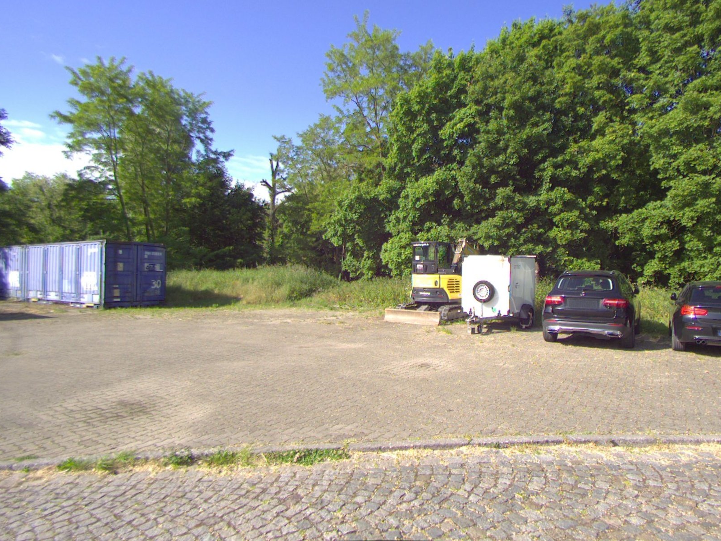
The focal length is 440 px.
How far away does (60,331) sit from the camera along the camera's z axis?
10.7m

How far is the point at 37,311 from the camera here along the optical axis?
582 inches

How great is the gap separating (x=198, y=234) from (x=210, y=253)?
1999 mm

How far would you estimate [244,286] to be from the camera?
2107 cm

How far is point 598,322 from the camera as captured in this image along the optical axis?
8754mm

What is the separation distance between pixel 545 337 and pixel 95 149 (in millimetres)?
34254

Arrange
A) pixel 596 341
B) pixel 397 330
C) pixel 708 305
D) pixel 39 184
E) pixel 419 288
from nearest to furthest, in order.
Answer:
pixel 708 305 < pixel 596 341 < pixel 397 330 < pixel 419 288 < pixel 39 184

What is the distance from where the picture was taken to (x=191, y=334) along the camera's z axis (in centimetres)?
1032

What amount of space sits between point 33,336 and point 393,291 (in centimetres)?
1217

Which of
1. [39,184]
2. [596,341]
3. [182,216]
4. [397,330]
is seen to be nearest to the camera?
[596,341]

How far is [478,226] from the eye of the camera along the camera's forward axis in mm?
22122

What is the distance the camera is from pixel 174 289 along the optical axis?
69.0ft

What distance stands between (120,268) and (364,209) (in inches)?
571

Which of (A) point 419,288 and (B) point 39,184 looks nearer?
(A) point 419,288

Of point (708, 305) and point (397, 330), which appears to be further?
point (397, 330)

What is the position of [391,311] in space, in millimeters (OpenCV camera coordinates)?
(1005, 1242, 14054)

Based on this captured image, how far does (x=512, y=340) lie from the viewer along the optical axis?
955 cm

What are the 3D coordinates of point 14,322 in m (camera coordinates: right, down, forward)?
(-9.01, 1.30, 12.25)

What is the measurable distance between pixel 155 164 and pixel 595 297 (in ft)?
123

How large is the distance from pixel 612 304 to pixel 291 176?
2924cm

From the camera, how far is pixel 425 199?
2793 cm

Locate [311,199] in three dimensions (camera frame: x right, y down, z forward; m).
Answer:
(-3.69, -5.13, 34.06)

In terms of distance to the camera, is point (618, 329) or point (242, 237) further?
point (242, 237)
